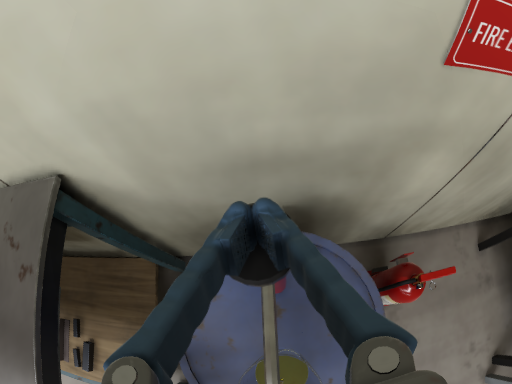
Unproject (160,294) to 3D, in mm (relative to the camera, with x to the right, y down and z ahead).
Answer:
(-475, 510, 1196)

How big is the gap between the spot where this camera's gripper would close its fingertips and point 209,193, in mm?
459

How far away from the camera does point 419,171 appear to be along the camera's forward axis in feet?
1.870

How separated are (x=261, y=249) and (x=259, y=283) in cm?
2.3

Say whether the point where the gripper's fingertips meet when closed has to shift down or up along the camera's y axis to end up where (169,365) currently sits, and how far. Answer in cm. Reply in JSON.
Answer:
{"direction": "down", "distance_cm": 4.7}

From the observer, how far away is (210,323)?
0.467 meters

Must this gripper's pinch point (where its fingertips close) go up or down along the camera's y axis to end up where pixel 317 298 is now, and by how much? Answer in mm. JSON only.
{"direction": "down", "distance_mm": 25}

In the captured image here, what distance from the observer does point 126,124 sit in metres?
0.374

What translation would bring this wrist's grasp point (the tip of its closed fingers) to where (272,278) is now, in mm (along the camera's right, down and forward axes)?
(12, 38, -8)

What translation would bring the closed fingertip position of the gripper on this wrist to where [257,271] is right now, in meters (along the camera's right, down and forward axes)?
(0.002, 0.034, -0.006)

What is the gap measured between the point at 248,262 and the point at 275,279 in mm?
21

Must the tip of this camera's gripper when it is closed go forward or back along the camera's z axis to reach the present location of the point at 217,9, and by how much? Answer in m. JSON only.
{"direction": "forward", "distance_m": 0.048}

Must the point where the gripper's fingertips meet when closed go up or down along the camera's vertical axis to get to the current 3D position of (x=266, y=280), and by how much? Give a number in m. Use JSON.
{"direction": "down", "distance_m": 0.039}

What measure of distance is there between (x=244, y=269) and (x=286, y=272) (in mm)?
28

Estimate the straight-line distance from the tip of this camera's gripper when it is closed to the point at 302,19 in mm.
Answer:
218

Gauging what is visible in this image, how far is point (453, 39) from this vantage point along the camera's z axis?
23.5cm

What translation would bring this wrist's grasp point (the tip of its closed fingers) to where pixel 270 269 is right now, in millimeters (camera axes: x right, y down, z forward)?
(10, 32, -6)

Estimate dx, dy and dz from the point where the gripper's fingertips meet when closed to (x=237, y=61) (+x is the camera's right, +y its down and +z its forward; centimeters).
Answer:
(-2.1, -17.5, 11.5)

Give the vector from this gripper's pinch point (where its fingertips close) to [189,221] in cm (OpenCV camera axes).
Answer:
(-20.4, 7.2, 62.1)

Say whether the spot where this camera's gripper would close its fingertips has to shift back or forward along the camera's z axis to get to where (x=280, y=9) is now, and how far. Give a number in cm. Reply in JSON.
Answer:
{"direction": "forward", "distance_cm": 5.2}
